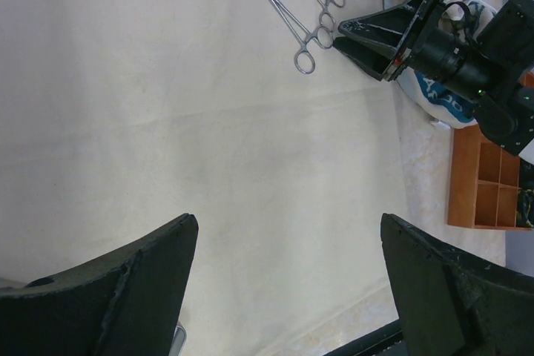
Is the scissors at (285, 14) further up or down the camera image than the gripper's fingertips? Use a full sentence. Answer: In the camera image, the scissors at (285, 14) appears further up.
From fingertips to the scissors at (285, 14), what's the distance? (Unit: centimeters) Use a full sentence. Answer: Distance from the claw tips to the scissors at (285, 14) is estimated at 33.5 centimeters.
